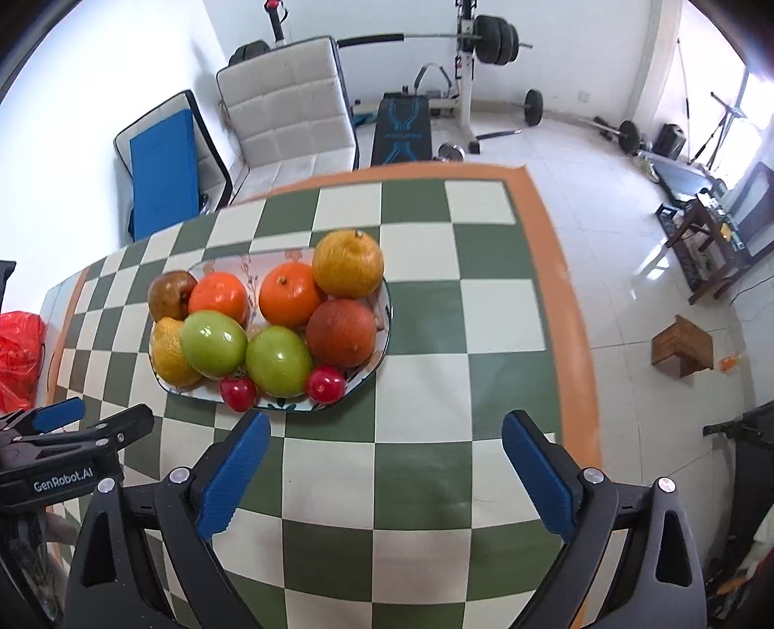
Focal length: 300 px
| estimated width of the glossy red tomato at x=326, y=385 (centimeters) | 2.8 |
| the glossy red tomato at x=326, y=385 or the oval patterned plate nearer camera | glossy red tomato |
